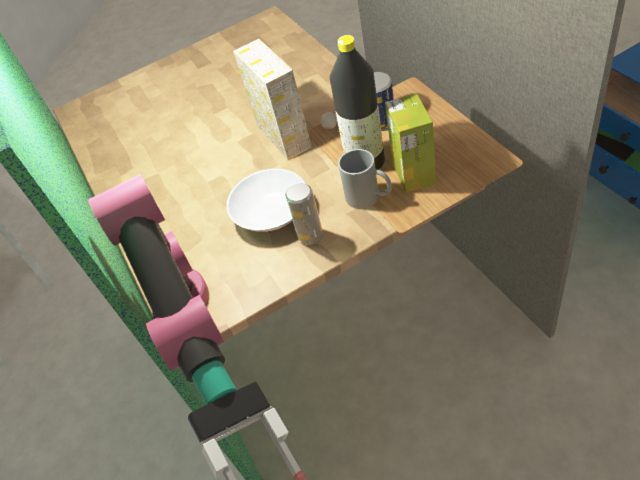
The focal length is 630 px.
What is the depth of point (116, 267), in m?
1.165
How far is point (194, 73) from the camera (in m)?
1.755
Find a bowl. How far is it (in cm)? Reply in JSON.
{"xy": [262, 200], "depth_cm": 138.2}
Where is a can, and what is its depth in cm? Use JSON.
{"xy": [304, 213], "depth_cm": 120.5}
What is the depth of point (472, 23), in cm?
157.6
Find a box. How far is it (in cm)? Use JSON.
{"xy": [273, 98], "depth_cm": 132.5}
